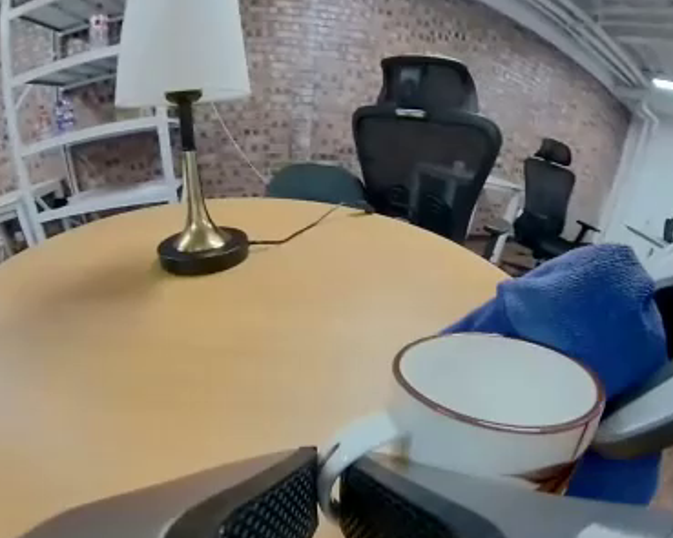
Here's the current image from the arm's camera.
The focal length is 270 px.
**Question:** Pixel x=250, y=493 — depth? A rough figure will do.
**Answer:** 6 cm

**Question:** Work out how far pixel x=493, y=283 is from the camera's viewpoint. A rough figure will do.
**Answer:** 39 cm

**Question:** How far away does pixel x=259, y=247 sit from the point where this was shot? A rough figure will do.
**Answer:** 43 cm

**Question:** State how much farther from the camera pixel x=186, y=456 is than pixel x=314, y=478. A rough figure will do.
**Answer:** 5 cm

